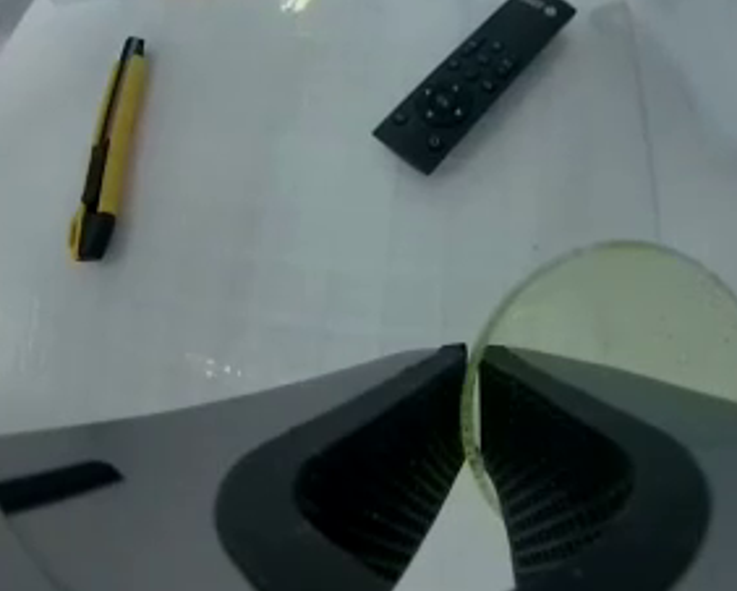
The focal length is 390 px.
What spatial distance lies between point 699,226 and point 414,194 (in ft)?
0.56

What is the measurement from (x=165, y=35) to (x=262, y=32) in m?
0.09

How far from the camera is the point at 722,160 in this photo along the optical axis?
0.17m

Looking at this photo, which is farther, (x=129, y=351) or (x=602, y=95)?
(x=129, y=351)

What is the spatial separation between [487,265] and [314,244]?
95mm

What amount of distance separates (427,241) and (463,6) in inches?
6.64

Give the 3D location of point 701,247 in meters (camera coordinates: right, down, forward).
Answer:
(0.188, -0.015, 0.176)

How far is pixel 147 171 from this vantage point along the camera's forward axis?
0.25 meters

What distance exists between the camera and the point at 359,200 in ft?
0.72

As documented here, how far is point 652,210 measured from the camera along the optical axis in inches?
7.22

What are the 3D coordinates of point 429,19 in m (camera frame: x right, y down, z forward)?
(0.034, -0.182, 0.218)

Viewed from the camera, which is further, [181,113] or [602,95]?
[181,113]

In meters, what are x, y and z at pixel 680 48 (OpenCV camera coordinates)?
(0.212, -0.159, 0.176)

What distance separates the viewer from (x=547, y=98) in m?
0.20

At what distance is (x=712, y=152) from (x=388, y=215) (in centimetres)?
20.9

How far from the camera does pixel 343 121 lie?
8.83 inches

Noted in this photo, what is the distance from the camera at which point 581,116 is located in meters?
0.19

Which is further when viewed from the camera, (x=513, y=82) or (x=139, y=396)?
(x=139, y=396)

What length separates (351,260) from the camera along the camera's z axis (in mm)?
218

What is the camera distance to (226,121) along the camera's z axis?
24.1cm

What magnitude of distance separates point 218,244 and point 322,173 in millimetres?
74
